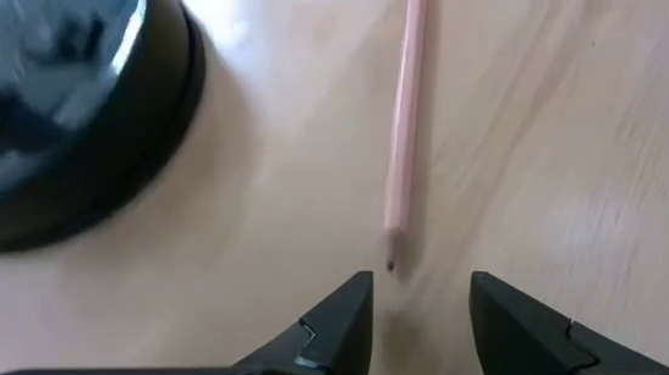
Relative to where the gripper currently aims, the pencil at [405, 134] lies 6 mm to the left and 39 mm up.
